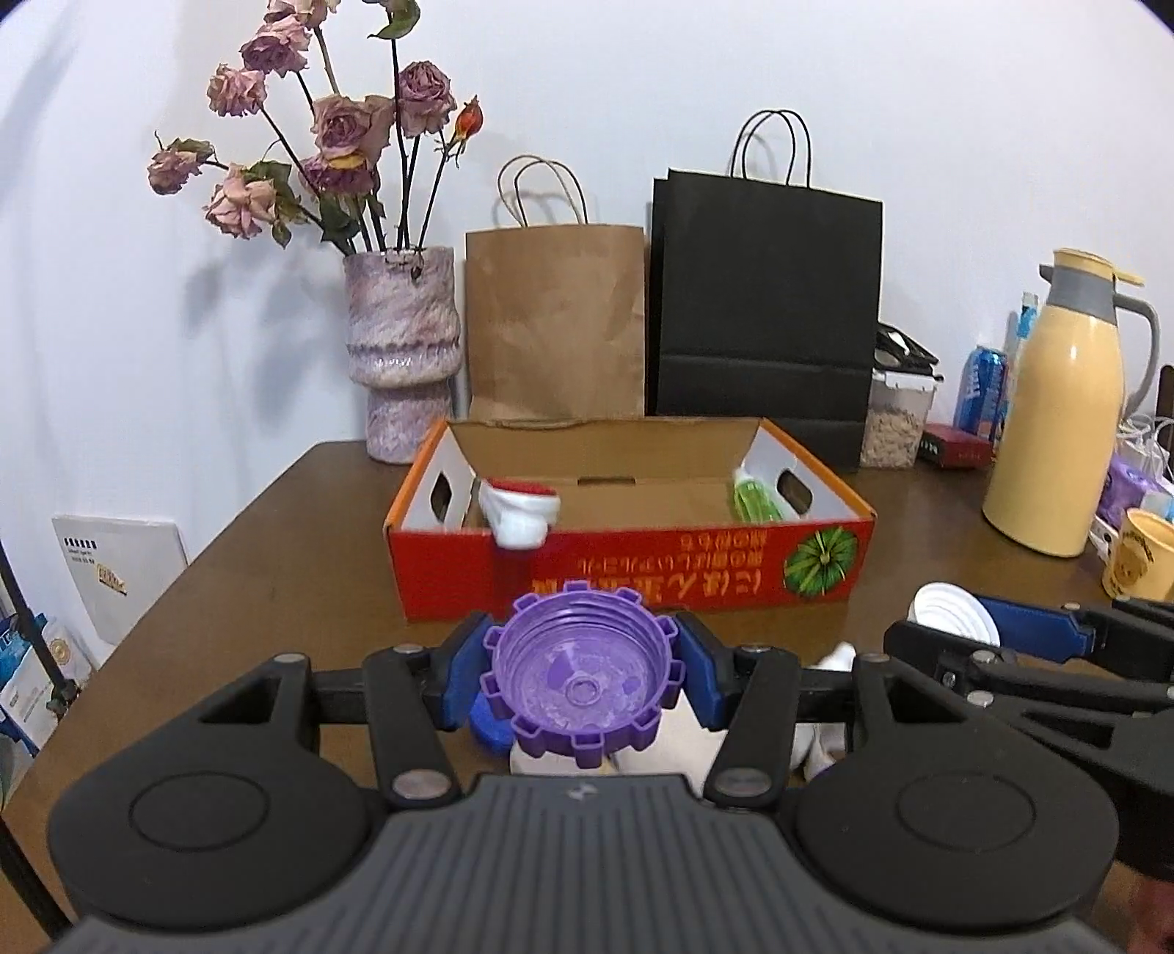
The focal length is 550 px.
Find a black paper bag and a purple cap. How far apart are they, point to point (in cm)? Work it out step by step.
Black paper bag: at (767, 315), depth ≈ 55.2 cm
Purple cap: at (582, 687), depth ≈ 13.8 cm
Gap across the image ≈ 31.3 cm
Depth gap = 55.2 - 13.8 = 41.4 cm
Total distance = √(gap across the image² + depth gap²) = √(31.3² + 41.4²) = 51.9 cm
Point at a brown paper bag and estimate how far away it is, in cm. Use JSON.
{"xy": [555, 319], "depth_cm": 59.8}
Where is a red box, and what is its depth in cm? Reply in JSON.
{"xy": [632, 569], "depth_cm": 34.8}
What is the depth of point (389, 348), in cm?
54.4
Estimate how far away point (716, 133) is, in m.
0.565
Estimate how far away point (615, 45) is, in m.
0.514
